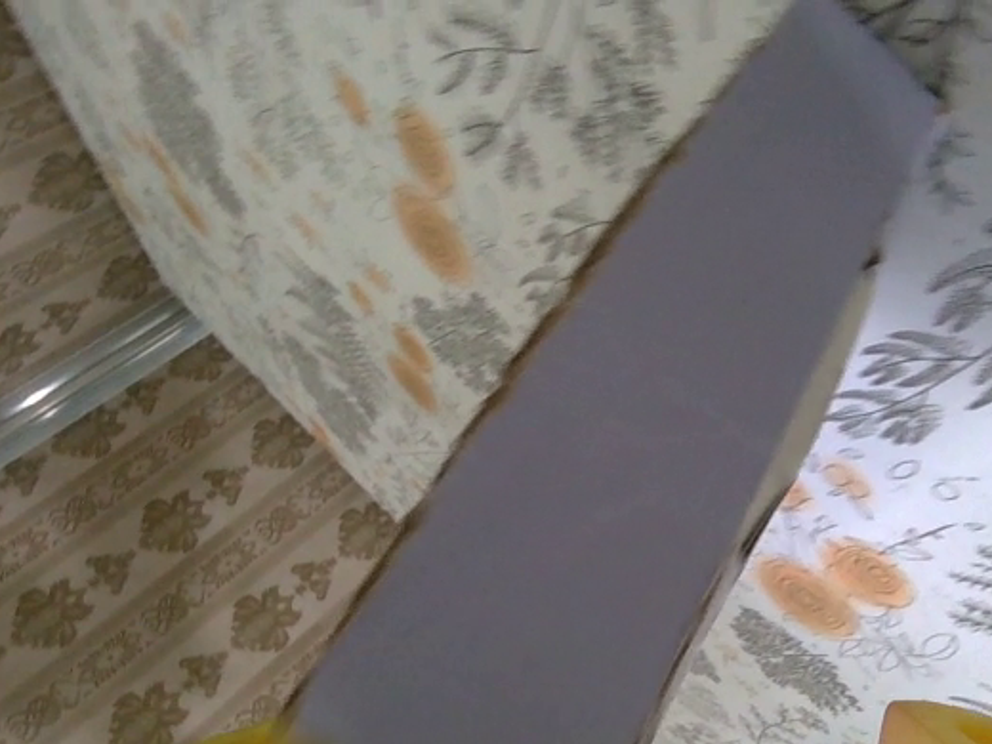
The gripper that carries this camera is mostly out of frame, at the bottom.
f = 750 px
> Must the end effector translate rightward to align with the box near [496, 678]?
nope
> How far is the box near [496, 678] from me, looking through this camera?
2.9 inches
